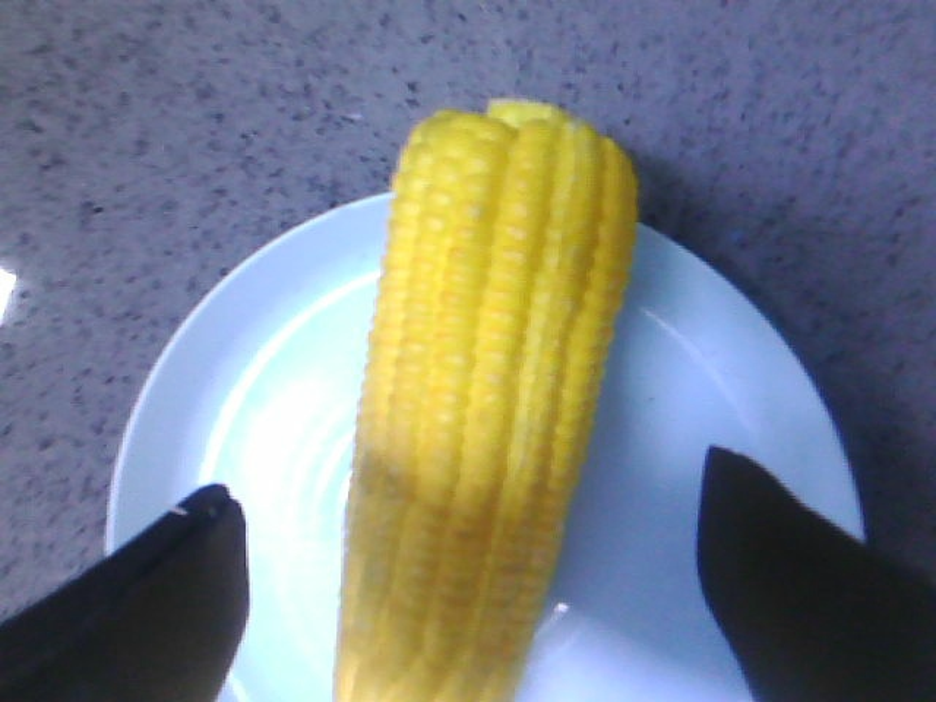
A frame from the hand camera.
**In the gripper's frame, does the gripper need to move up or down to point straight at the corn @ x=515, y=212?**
In the gripper's own frame, pointing straight at the corn @ x=515, y=212 requires the gripper to move up.

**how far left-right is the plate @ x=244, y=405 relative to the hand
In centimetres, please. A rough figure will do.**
Measured left/right from the fingertips, the plate @ x=244, y=405 sits 6 centimetres left.

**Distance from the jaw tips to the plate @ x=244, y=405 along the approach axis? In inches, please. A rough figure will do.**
To be level with the plate @ x=244, y=405, the gripper must still advance 3 inches.

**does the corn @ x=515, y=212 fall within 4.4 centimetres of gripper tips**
No.

